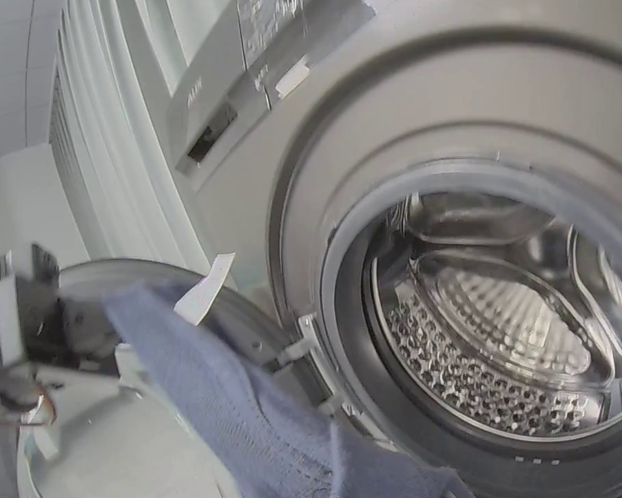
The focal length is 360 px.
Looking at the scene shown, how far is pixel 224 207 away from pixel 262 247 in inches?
2.82

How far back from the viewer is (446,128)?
8.37 inches

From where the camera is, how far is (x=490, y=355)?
51.4 cm

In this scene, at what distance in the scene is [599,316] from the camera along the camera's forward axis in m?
0.395

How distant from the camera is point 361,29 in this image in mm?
217

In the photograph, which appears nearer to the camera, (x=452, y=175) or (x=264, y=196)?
(x=452, y=175)

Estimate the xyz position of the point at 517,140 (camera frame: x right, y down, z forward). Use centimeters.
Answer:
(11.3, -6.6, 17.9)

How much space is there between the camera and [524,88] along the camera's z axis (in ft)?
0.545

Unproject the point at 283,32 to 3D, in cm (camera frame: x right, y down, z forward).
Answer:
(-2.7, -16.4, 26.1)

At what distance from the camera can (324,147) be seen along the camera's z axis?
29.1cm

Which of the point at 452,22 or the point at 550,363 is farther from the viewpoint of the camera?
the point at 550,363

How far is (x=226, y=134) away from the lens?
369 millimetres

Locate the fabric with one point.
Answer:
(324,474)

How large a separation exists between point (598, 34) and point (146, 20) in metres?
1.718

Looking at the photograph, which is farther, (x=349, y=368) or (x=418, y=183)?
(x=349, y=368)

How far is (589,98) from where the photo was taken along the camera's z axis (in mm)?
141

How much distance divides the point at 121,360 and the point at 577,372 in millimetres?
629

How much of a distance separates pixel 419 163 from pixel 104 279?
0.325 m
